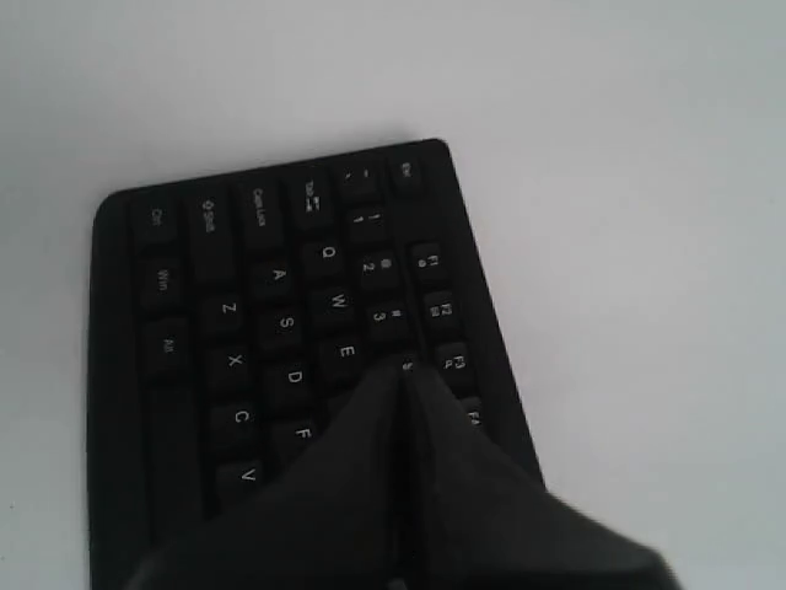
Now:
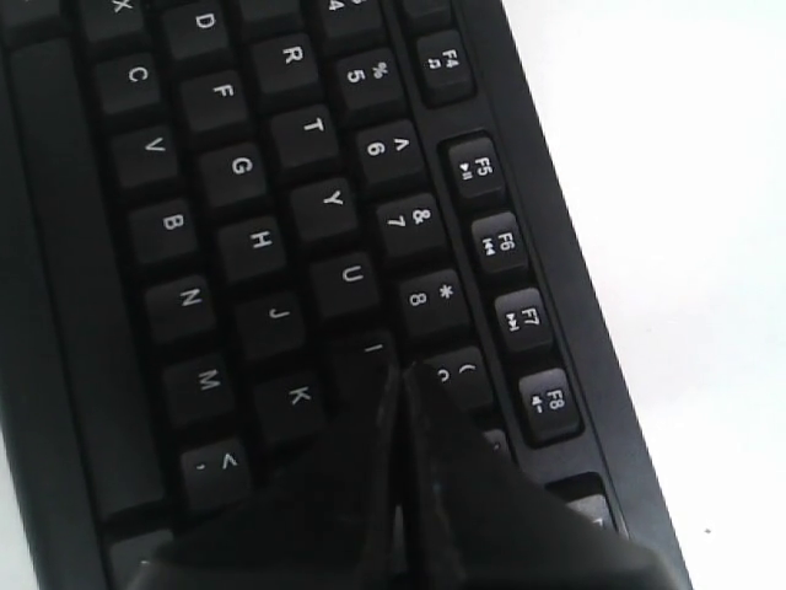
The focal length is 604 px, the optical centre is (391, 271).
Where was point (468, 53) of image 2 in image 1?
[486, 414]
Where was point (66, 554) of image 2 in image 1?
out of view
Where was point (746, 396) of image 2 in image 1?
out of view
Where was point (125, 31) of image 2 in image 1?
[235, 382]
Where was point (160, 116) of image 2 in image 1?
[254, 451]
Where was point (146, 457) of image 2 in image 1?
out of view
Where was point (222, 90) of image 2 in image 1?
[302, 433]
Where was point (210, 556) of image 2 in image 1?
on the gripper
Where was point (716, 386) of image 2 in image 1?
out of view
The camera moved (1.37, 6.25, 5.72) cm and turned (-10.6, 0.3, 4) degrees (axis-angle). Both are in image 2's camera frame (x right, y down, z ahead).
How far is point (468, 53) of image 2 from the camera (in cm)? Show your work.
Same point in image 1: (486, 414)
Lens distortion: small
With the camera's turn undone = (486, 414) rotated by (10.6, -0.3, -4) degrees = (486, 293)
Parallax in y = 293 - 53 = 240 px
Pixels from centre = 293 - 271 = 22 px
Depth = (focal length * move down - pixels from centre * move ahead) / parallax = (604 * 6.25 - 22 * 5.72) / 240 = (3775 - 125.84) / 240 = 3649.16 / 240 = 15.2 cm
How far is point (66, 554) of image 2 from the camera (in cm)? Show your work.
Same point in image 1: out of view, so can't triangulate
Estimated depth ~ 13.5 cm
